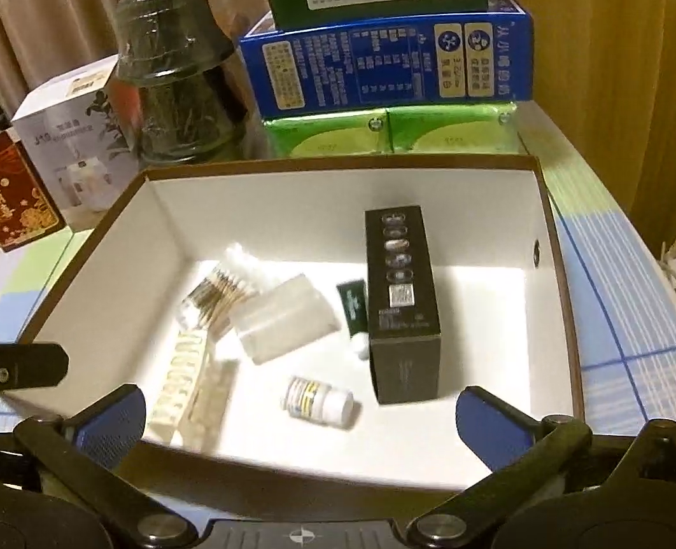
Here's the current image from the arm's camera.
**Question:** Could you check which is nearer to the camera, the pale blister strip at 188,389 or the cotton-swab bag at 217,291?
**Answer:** the pale blister strip

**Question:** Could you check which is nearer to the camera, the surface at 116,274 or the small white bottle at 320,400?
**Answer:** the small white bottle at 320,400

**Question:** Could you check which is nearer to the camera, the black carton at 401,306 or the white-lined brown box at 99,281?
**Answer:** the black carton

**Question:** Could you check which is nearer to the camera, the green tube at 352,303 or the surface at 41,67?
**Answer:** the green tube at 352,303

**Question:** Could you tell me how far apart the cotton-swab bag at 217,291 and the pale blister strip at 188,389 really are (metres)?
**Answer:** 0.11 m

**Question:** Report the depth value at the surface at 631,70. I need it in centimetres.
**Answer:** 61 cm

